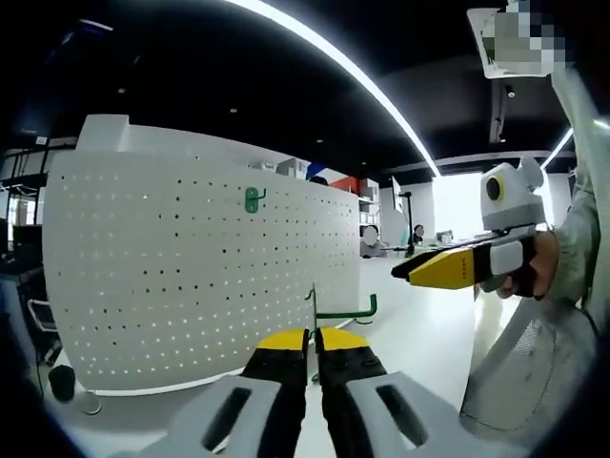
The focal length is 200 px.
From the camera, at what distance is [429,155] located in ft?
11.715

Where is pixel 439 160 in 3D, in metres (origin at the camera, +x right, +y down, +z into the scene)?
(3.313, -1.841, 4.077)

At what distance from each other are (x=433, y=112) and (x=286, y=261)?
3557mm

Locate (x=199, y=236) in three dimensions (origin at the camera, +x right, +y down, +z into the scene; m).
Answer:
(-0.160, 0.004, 0.266)

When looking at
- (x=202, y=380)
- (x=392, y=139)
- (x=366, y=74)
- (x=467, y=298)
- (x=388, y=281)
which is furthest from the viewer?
(x=392, y=139)

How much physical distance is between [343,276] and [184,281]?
38.6 cm

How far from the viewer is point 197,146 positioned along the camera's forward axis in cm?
237.7

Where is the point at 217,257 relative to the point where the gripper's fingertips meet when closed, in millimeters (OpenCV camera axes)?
(-137, -15, 161)

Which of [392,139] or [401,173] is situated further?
[401,173]

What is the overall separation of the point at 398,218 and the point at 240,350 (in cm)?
541.7

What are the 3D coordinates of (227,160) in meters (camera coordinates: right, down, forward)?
(-1.221, -1.092, 2.717)

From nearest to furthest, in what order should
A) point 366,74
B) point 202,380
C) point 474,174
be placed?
1. point 202,380
2. point 366,74
3. point 474,174

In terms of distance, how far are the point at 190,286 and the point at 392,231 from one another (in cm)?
539.3

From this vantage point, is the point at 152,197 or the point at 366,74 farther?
the point at 366,74

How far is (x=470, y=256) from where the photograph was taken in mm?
92

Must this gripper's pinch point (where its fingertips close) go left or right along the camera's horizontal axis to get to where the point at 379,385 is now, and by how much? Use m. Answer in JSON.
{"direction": "right", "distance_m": 0.026}

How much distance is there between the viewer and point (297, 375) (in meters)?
0.060

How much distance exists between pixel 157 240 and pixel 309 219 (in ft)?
0.972

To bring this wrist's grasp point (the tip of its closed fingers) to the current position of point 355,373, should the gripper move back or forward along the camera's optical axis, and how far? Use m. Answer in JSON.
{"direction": "back", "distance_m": 0.065}

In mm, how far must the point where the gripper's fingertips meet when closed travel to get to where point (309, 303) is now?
318

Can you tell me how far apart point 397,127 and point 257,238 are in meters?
3.637

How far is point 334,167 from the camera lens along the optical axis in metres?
4.479

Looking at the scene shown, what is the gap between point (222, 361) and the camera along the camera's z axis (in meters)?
0.273

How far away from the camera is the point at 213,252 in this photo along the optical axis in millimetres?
280

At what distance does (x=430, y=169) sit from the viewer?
4762mm

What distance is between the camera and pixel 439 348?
0.314m
